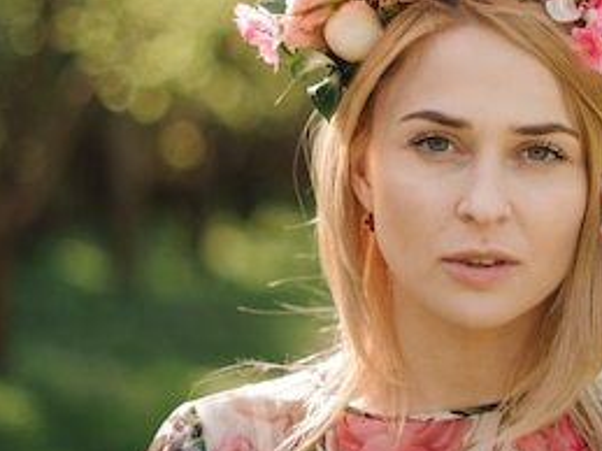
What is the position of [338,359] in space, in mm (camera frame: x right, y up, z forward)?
(72, -256, 2877)

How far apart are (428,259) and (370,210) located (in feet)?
0.88

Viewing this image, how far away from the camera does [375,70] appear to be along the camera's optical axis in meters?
2.64

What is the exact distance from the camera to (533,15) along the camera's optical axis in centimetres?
257

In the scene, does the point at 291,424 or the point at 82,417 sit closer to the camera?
the point at 291,424

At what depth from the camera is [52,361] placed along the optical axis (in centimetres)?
1271

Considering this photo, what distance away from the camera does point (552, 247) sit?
2.57 m

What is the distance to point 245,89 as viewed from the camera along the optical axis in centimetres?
1991

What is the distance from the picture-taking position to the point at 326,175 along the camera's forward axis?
280 centimetres

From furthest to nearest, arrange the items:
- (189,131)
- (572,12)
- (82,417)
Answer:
(189,131), (82,417), (572,12)

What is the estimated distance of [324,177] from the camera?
2.81 metres

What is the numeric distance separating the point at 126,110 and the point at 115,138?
373 mm

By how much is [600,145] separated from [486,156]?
22 centimetres

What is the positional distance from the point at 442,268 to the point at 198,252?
18.9 metres

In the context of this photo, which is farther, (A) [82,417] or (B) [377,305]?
(A) [82,417]

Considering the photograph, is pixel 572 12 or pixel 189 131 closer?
pixel 572 12

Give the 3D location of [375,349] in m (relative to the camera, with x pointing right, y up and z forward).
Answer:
(0.14, -0.23, 2.78)

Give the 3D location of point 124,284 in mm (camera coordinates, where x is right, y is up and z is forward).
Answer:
(-2052, -689, 17804)

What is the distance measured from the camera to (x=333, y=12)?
8.92 ft

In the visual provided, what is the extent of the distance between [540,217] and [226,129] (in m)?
24.9

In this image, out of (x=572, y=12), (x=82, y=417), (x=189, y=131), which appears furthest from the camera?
(x=189, y=131)

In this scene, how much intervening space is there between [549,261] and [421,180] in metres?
0.27

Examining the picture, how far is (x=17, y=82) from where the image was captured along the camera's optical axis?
16.9 metres
